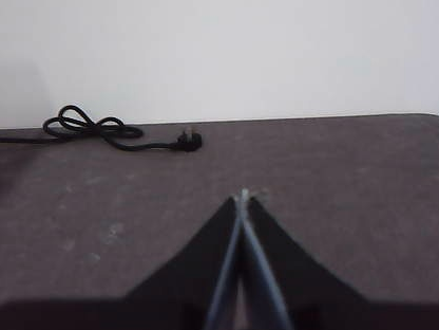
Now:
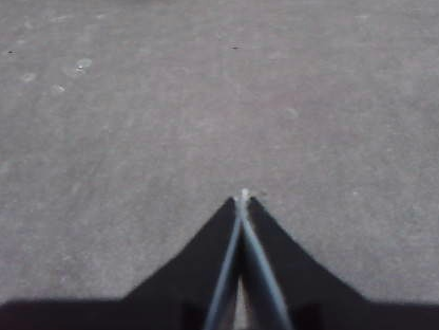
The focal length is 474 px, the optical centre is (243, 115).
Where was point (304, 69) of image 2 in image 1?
[309, 229]
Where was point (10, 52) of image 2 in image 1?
[53, 218]
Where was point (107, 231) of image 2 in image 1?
out of view
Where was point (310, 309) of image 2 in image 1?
on the gripper
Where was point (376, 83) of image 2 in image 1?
[374, 243]
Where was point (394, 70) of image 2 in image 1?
[390, 229]
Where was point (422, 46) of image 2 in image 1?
[416, 201]
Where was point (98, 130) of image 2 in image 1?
hidden
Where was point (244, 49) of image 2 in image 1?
hidden
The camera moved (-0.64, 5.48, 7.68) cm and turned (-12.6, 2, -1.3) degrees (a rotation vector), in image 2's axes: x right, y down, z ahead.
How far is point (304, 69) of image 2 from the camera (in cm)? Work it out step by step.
In image 1: (309, 229)
Lens distortion: small
Corrected for the turn = (309, 229) rotated by (12.6, -2, 1.3) degrees = (289, 124)
Shift in y = 124 - 69 = 55 px
Pixels from centre = 124 - 115 = 9 px
Depth = (focal length * move down - pixels from centre * move ahead) / shift = (474 * 5.48 - 9 * 7.68) / 55 = (2597.52 - 69.12) / 55 = 2528.4 / 55 = 46.0 cm
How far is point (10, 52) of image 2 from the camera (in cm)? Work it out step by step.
In image 1: (53, 218)
Lens distortion: small
Corrected for the turn = (53, 218) rotated by (12.6, -2, 1.3) degrees = (37, 108)
Shift in y = 108 - 52 = 56 px
Pixels from centre = 108 - 115 = -7 px
Depth = (focal length * move down - pixels from centre * move ahead) / shift = (474 * 5.48 - (-7) * 7.68) / 56 = (2597.52 - (-53.76)) / 56 = 2651.28 / 56 = 47.3 cm
